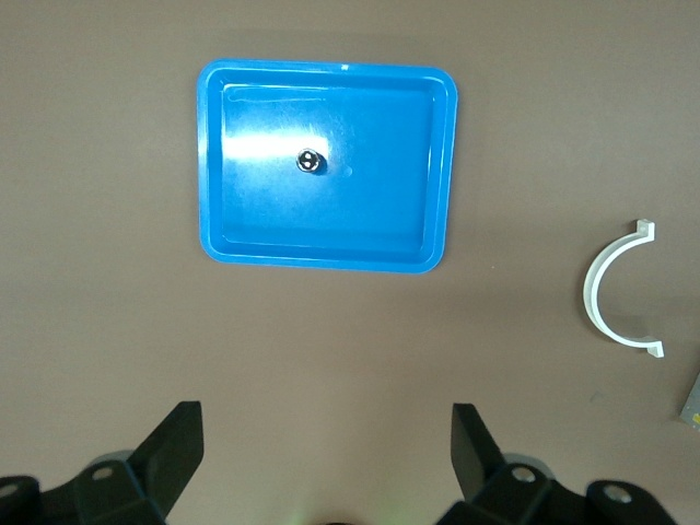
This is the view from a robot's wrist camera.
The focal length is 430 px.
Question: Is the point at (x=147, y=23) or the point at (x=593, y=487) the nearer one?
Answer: the point at (x=593, y=487)

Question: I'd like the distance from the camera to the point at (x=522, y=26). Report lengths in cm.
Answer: 53.7 cm

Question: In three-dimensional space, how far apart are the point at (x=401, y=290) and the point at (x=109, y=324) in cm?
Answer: 44.4 cm

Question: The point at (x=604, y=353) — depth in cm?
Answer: 62.3 cm

